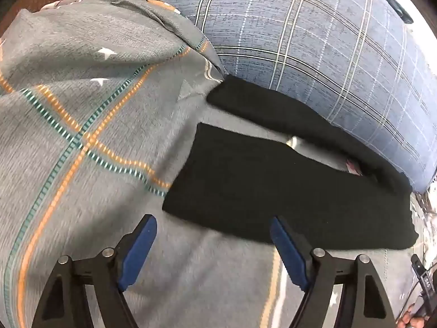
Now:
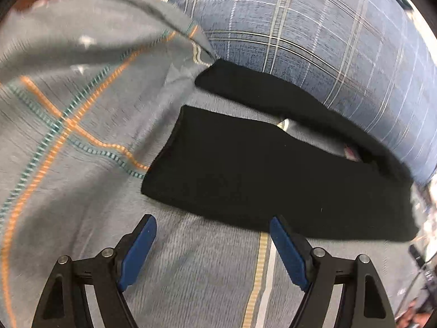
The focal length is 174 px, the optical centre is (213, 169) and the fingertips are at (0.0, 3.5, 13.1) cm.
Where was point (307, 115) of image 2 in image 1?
[312, 132]
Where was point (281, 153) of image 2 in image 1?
[290, 171]
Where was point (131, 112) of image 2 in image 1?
[149, 129]
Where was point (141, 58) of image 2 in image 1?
[157, 72]
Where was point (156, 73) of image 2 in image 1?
[171, 89]
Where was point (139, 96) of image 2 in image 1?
[156, 112]
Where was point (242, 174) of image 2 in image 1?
[256, 192]
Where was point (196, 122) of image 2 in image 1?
[212, 140]
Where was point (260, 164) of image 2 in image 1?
[272, 182]
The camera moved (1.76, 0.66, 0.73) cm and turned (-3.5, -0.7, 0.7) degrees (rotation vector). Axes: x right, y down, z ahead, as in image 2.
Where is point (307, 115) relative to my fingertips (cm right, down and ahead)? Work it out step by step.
Match in image 1: (312, 132)
Lens distortion: too large to triangulate
Depth ~ 20.6 cm
Right of the camera ~ 13.0 cm
Down from the camera ~ -7.3 cm
Offset = (right, down, depth) - fingertips = (13.0, -7.3, 20.6) - (0.0, 3.5, 13.1) = (13.0, -10.8, 7.5) cm
Between the fingers? no
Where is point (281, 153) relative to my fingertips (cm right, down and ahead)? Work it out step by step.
Match in image 1: (290, 171)
Lens distortion: too large to triangulate
Depth ~ 17.2 cm
Right of the camera ~ 7.1 cm
Down from the camera ~ -1.7 cm
Offset = (right, down, depth) - fingertips = (7.1, -1.7, 17.2) - (0.0, 3.5, 13.1) = (7.1, -5.2, 4.1) cm
Between the fingers? no
